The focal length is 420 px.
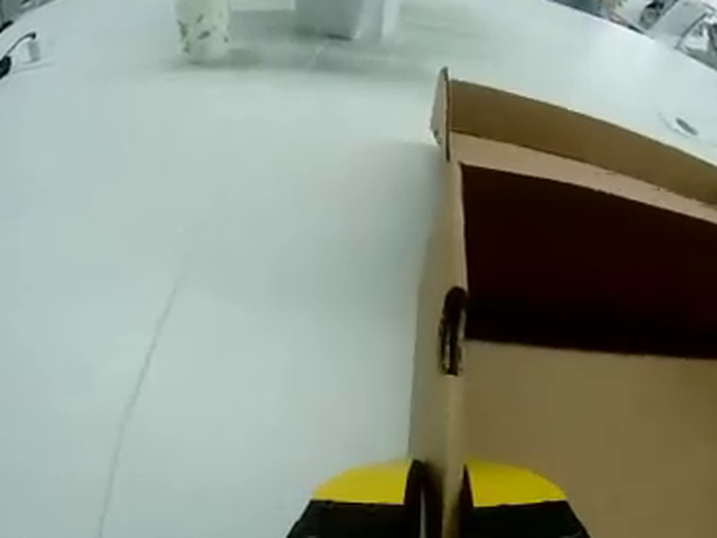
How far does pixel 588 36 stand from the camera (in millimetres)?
625

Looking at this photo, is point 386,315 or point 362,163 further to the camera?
point 362,163

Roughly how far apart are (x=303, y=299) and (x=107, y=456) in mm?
134

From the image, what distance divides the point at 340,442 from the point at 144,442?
3.75 inches

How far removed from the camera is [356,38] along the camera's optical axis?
0.456 meters

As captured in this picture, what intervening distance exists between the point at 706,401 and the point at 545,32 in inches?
25.64

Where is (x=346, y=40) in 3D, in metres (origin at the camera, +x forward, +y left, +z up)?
(0.455, 0.024, 0.278)

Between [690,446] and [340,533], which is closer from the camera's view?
[340,533]

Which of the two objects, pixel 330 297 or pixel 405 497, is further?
pixel 330 297

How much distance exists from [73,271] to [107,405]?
0.101 m

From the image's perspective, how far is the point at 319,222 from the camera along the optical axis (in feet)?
0.840

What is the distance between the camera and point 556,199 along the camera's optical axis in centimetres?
15.4

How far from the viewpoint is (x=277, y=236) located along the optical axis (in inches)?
9.73

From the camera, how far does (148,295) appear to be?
21.8 cm

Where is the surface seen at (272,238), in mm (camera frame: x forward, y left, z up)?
(246, 52, 18)

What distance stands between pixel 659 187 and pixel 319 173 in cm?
27.5

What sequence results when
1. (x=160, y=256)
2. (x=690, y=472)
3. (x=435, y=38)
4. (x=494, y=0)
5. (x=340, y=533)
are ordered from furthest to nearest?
(x=494, y=0) > (x=435, y=38) > (x=160, y=256) > (x=690, y=472) > (x=340, y=533)

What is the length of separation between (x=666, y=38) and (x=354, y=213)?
2.721 m

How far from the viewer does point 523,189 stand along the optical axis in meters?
0.155

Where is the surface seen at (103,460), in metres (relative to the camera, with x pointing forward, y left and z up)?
(0.158, 0.128, -0.088)

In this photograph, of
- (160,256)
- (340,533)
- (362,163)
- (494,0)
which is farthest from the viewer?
(494,0)

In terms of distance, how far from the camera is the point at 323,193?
273mm

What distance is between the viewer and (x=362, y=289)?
0.225 metres
